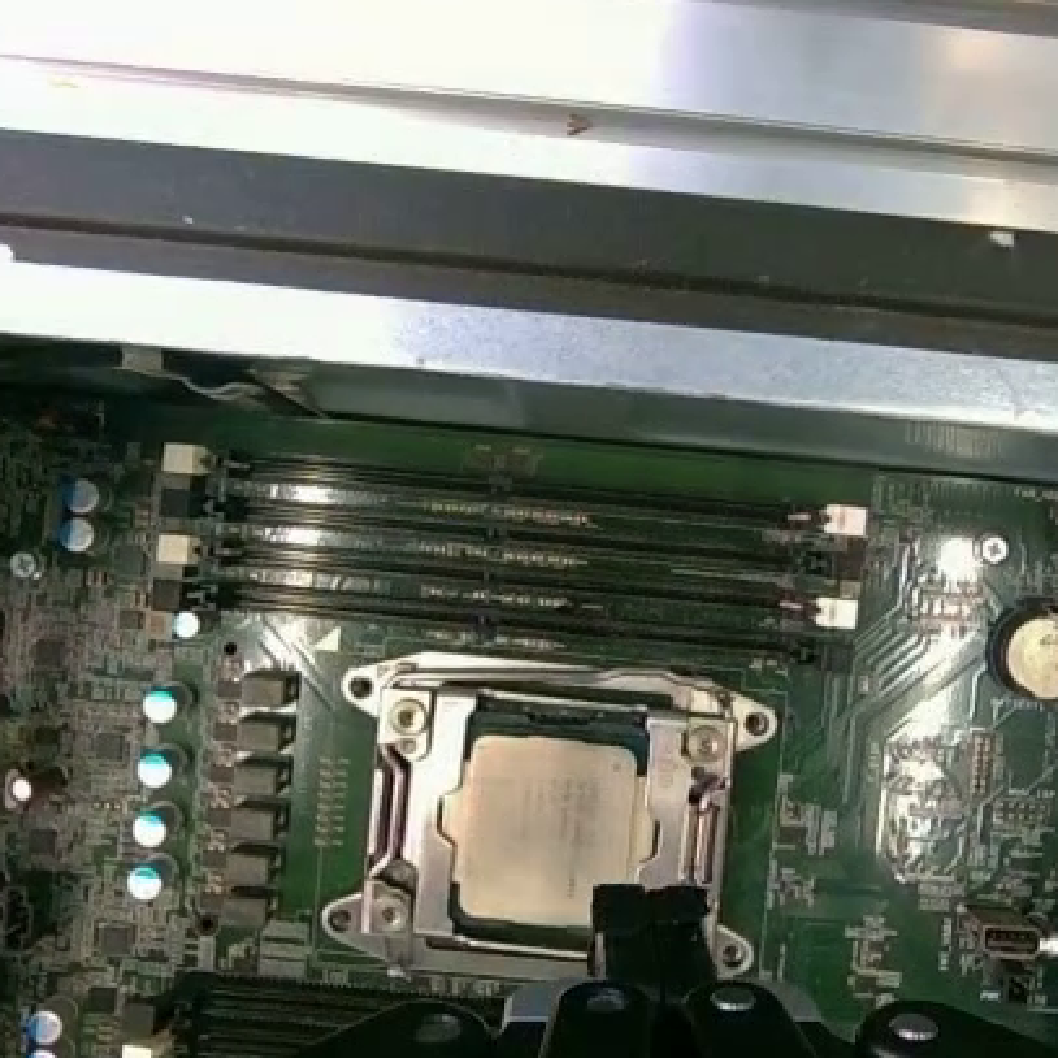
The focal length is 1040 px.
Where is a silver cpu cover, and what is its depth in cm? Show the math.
Pixel: (531, 783)
Opposite edges: (373, 807), (723, 834)
Size in pixels = √((723 - 373)² + (834 - 807)²) = 351 px
Actual size ≈ 8.1 cm
Distance = focal length · actual size / size in pixels = 1040 · 8.1 / 351 = 24.0 cm
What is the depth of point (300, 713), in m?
0.244
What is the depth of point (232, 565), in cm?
24.2
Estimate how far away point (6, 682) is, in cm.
24.4
